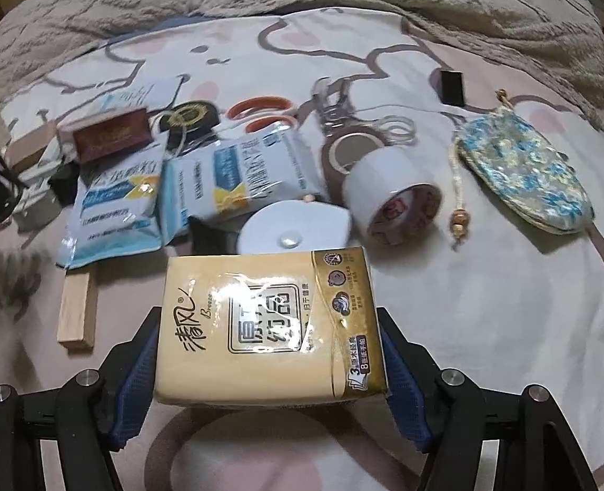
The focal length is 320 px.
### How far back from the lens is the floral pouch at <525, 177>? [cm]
Approximately 17.6 cm

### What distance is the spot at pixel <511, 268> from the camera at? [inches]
Approximately 5.8 in

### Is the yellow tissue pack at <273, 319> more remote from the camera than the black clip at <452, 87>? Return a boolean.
False

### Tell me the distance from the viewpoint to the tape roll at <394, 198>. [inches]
Approximately 5.3 in

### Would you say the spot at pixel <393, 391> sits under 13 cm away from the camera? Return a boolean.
True

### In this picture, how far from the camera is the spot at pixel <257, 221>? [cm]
Approximately 16.3 cm

